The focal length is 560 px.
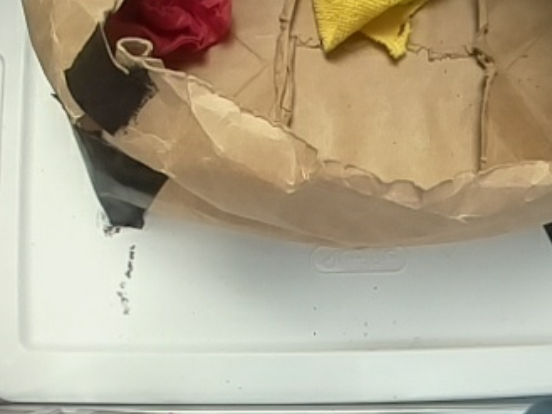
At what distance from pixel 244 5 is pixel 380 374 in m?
0.217

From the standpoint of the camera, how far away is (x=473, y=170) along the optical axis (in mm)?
302

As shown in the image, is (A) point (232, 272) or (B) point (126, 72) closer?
(B) point (126, 72)

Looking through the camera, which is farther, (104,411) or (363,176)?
(104,411)

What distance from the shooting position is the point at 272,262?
300mm

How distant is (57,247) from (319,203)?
0.617 feet

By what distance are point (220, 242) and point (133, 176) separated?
0.079 meters

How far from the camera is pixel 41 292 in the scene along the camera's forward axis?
0.302 metres

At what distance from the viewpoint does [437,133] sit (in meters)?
0.307

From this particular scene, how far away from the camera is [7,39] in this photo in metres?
0.326

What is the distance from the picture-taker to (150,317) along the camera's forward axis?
0.297 meters

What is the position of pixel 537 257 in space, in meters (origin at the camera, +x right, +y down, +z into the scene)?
(0.142, 0.027, 0.295)

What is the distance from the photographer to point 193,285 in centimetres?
29.9

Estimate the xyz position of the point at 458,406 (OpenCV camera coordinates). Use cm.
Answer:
(9.7, 10.6, 28.3)

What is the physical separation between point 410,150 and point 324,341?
0.114 meters

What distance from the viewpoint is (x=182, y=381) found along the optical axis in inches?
11.43

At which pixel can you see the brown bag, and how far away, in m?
[329,173], 0.164 m
